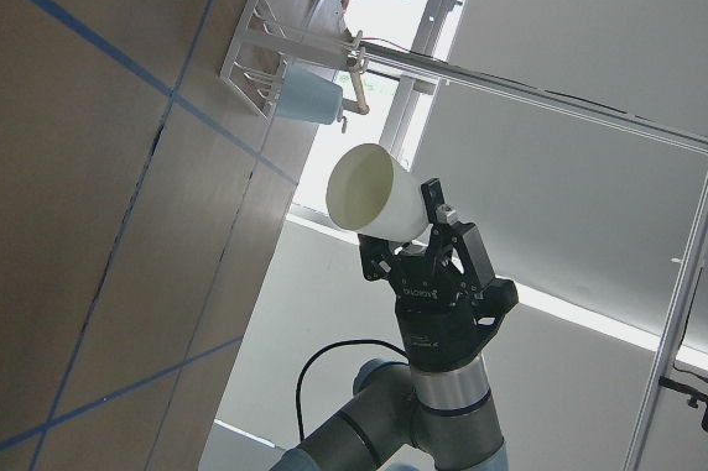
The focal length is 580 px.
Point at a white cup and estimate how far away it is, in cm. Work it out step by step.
Position in the image: (374, 195)
Opposite edges: (329, 178), (423, 203)
Size in the image = √((423 - 329)² + (203 - 178)²) = 97 px
Actual size ≈ 9.6 cm
Distance = focal length × actual size / size in the image = 580 × 9.6 / 97 = 57.4 cm
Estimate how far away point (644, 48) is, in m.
2.513
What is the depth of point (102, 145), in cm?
57.0
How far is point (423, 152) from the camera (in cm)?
263.0
